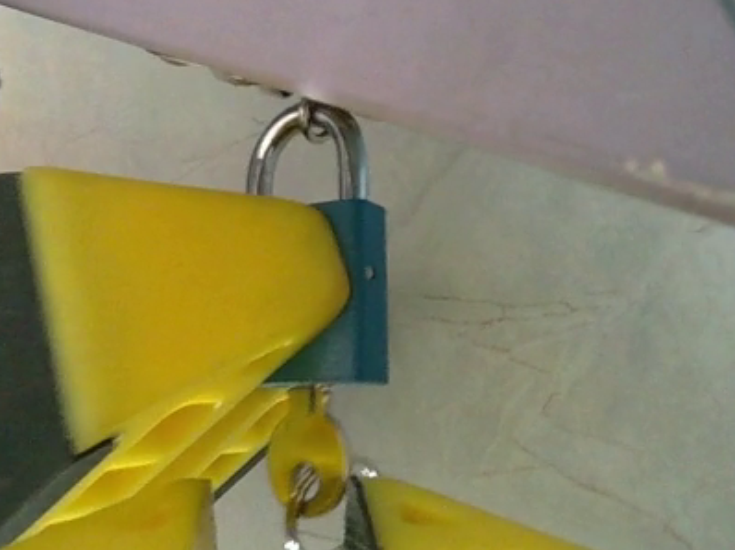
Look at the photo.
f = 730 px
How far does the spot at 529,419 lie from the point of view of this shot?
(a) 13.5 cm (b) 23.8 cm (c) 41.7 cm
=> (a)
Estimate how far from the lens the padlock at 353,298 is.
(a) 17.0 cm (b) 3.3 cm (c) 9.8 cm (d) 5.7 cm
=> (c)
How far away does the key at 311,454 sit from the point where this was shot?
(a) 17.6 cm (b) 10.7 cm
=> (b)
